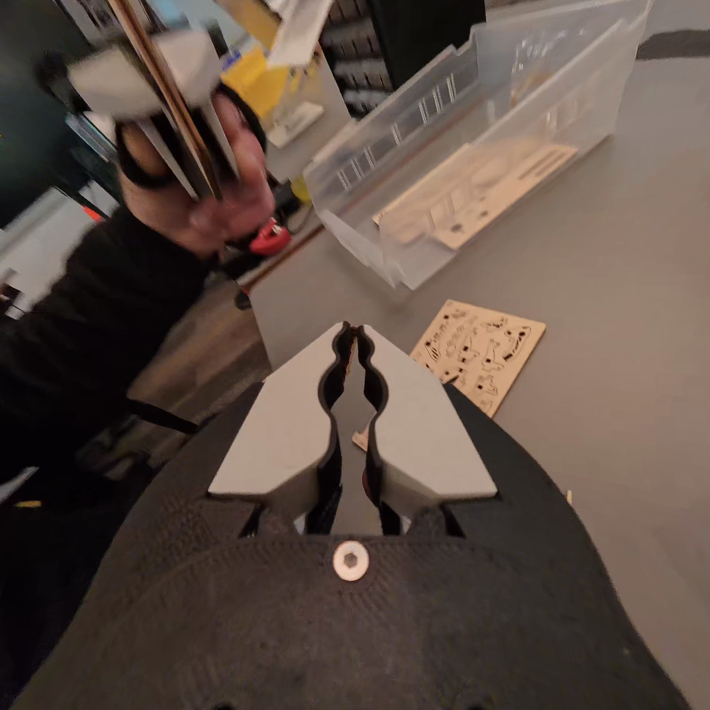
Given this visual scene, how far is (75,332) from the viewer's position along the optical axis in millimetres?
267

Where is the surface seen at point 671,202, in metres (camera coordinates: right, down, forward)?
(0.264, -0.127, 0.248)

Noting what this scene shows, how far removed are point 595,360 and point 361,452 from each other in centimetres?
19.2

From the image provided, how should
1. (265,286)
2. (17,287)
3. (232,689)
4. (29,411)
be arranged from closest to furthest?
(232,689), (29,411), (265,286), (17,287)

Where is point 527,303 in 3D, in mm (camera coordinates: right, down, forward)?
(151, -46, 262)

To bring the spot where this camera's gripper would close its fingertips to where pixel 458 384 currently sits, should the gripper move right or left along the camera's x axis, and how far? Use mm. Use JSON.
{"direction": "right", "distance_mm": 86}

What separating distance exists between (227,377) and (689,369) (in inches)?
65.43

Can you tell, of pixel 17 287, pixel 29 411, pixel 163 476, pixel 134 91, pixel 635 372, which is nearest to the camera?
pixel 163 476

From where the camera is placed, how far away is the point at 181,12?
3.27 m

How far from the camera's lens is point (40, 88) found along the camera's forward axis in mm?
2234

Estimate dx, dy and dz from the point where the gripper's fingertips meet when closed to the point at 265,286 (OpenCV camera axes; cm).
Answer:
(-14.8, -9.8, 33.9)

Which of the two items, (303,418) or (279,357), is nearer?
(303,418)

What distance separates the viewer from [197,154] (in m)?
0.12

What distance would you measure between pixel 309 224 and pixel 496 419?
1.489 ft

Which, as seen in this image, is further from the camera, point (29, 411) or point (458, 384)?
point (29, 411)

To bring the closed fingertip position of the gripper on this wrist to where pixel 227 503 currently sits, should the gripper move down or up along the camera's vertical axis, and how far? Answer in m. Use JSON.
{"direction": "down", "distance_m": 0.046}

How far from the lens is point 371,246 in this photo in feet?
1.07

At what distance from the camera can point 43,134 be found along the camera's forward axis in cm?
238.9

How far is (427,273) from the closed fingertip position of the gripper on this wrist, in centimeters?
20.9

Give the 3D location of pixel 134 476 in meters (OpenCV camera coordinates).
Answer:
(-0.270, 0.148, 0.365)

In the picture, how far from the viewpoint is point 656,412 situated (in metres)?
0.18

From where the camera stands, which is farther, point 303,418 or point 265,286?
point 265,286

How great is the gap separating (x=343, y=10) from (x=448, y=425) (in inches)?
26.54

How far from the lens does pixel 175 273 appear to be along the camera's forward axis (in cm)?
26.0

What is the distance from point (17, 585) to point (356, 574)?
11.17 inches

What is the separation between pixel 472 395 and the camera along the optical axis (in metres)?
0.24

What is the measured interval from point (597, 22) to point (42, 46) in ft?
11.81
